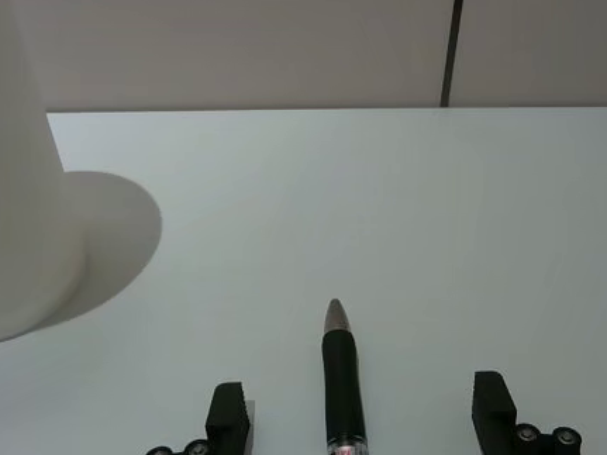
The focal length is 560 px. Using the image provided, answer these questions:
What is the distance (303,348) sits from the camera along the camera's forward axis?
0.20 metres

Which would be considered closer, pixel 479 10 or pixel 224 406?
pixel 224 406

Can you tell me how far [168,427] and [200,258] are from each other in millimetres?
68

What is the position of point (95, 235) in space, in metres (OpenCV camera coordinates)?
(-0.086, 0.004, 0.236)

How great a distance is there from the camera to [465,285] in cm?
21.1

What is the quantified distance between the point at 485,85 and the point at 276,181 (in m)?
0.12

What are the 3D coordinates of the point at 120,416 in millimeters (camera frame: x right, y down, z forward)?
(-60, 62, 186)

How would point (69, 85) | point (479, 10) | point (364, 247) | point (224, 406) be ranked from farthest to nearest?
point (69, 85), point (479, 10), point (364, 247), point (224, 406)

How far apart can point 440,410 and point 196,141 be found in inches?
6.65

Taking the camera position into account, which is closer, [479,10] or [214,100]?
[479,10]

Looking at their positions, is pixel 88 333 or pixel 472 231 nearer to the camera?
pixel 88 333

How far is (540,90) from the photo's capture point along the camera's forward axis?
28.7 cm

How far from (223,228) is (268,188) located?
29mm

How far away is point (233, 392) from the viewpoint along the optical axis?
16.5 centimetres

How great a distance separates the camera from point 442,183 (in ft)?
0.81

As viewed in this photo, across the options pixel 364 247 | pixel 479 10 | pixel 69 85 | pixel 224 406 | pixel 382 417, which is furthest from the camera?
pixel 69 85

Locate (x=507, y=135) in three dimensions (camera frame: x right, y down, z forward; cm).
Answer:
(10.0, -4.5, 26.5)

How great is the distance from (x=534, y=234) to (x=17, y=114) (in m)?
0.19

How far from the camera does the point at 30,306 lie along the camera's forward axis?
206mm

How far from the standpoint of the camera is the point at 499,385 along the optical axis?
0.16 metres

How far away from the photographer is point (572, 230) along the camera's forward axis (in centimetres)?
22.5

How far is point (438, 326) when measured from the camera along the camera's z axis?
20.0cm

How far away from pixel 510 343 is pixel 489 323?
0.01 metres
